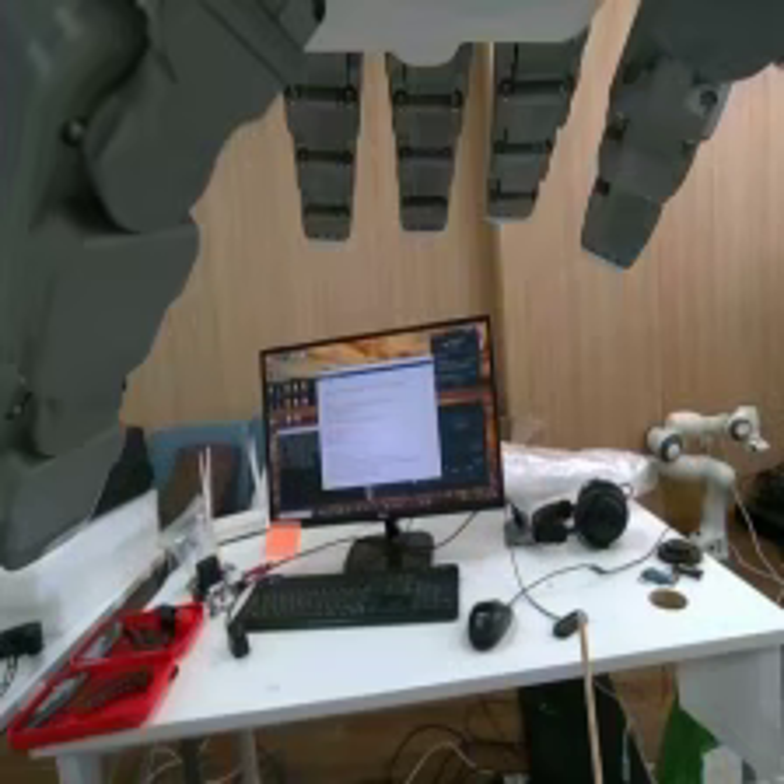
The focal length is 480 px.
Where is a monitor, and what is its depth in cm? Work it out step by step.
Location: (397, 425)
Opposite edges: (266, 455), (500, 437)
Apparent span = √((500 - 266)² + (455 - 437)²) = 235 px
Real span ≈ 52.2 cm
Distance from the camera = focal length × real span / apparent span = 480 × 52.2 / 235 = 106.6 cm
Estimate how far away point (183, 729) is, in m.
0.702
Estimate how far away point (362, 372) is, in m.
1.073
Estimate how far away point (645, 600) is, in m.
0.820
